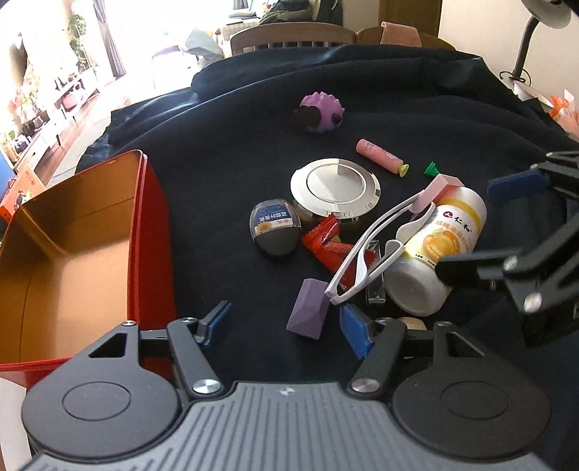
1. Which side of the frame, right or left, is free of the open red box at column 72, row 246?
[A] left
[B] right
[B]
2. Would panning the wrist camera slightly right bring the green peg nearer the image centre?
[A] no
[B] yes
[B]
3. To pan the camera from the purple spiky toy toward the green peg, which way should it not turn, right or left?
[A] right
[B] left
[B]
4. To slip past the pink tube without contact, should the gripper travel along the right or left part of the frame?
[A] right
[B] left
[B]
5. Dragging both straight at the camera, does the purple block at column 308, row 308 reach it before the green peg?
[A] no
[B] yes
[B]
